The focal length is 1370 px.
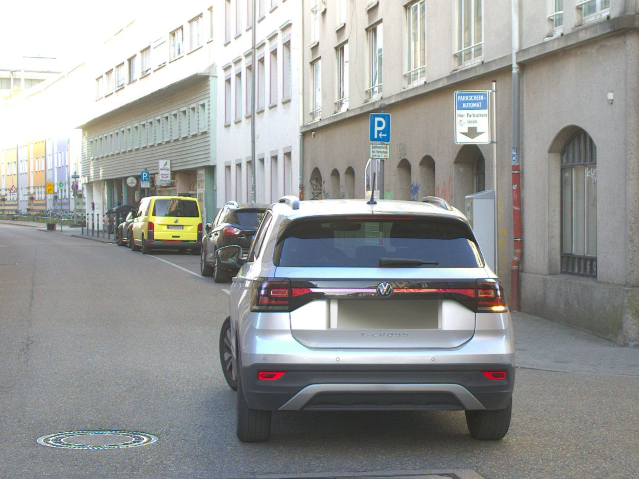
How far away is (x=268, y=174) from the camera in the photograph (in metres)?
43.9

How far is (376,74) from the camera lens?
2896 cm

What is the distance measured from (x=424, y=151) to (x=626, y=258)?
955cm

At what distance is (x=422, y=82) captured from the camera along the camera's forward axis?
83.5 ft

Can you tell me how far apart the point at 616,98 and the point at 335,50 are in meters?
18.2

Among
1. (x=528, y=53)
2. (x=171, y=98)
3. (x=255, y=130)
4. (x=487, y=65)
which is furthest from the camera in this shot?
(x=171, y=98)

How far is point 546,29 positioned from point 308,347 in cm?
1133

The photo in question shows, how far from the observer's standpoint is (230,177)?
5151 cm

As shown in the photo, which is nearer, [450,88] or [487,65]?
[487,65]

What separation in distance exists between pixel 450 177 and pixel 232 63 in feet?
95.6

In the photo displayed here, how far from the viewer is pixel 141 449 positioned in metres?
8.73

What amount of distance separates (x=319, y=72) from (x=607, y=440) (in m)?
27.5

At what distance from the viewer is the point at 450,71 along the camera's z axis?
23.1 m

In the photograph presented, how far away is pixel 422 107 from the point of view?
25147mm

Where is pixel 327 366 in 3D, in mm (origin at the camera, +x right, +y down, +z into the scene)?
(47, 730, 7926)

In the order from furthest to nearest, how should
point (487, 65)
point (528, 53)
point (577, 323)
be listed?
point (487, 65)
point (528, 53)
point (577, 323)

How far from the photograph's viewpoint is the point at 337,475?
7791 millimetres

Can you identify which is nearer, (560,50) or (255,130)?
(560,50)

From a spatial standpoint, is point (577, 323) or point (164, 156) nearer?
point (577, 323)

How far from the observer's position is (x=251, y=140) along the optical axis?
47319mm

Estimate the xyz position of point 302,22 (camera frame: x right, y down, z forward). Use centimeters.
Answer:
(-46, -598, 3787)

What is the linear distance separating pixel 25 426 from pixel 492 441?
10.8 feet

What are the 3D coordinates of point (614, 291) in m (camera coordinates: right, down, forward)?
(3.43, 0.60, 15.97)
